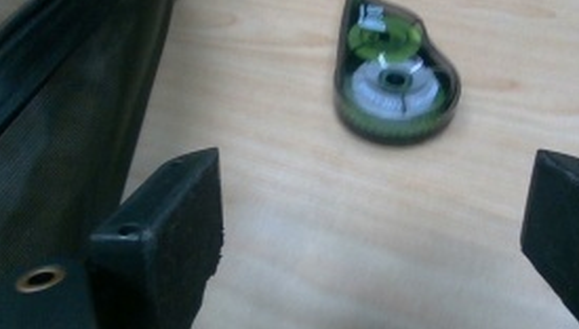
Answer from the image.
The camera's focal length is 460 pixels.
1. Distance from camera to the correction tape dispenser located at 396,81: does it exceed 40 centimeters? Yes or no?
No.
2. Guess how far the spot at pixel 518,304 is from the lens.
13.2 centimeters.
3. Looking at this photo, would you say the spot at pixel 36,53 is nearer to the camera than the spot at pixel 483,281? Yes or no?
Yes.
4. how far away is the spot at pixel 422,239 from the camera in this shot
14.8 centimeters.
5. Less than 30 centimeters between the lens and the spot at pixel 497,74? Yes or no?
Yes.
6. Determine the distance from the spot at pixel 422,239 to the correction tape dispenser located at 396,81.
6.2 centimeters.
